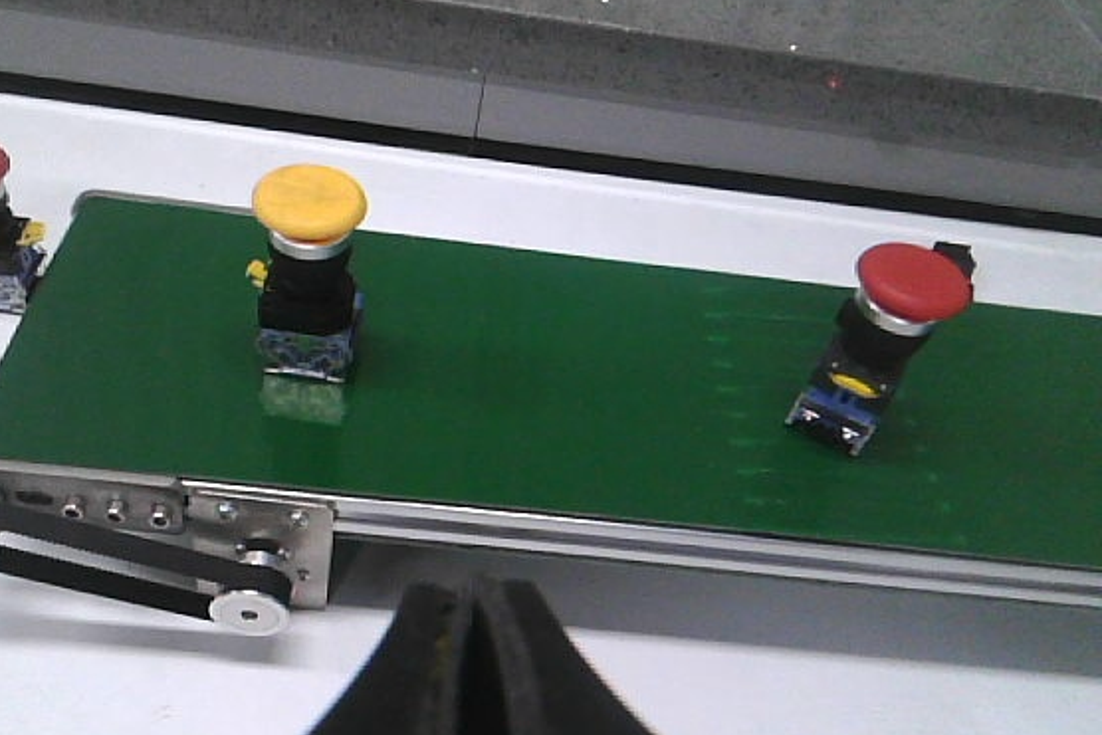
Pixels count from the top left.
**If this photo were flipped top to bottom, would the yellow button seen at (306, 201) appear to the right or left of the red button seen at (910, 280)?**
Left

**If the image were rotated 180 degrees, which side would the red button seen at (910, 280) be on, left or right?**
Left

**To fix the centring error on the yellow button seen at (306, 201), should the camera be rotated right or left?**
Left

